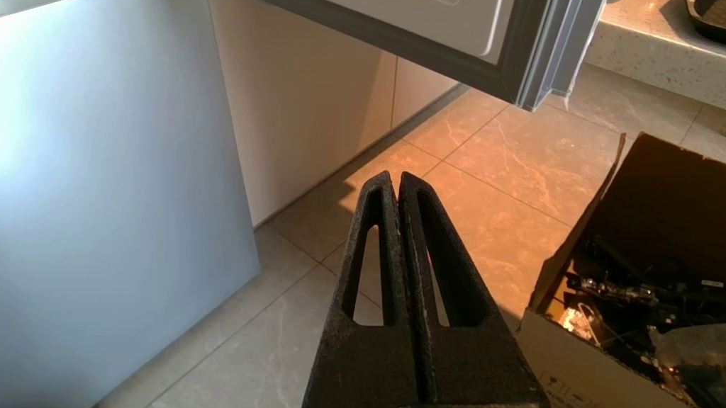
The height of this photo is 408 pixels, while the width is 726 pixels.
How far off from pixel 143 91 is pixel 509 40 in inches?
22.39

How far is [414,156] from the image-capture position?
1570 mm

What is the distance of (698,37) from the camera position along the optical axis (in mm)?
393

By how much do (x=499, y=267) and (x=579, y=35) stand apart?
985 mm

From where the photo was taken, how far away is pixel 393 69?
1332 mm

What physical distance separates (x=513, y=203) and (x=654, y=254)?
0.423 m

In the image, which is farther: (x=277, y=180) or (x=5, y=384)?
(x=277, y=180)

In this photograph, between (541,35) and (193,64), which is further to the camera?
(193,64)

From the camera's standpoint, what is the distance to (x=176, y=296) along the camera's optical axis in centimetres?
97.7

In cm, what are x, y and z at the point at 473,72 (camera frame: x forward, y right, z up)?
(38.4, 9.2, 11.0)

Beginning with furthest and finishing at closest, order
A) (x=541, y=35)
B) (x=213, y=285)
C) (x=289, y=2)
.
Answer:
1. (x=213, y=285)
2. (x=289, y=2)
3. (x=541, y=35)

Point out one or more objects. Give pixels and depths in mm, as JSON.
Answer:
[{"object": "dark tray", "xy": [718, 1], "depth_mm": 438}]

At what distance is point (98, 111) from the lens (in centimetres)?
65.7

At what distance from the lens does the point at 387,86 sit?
1.352m

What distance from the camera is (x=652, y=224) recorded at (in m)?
1.055

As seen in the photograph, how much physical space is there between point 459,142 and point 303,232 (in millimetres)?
670

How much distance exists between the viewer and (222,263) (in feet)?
3.431

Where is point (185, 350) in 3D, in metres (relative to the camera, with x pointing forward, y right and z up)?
(1.054, -0.413, -0.340)
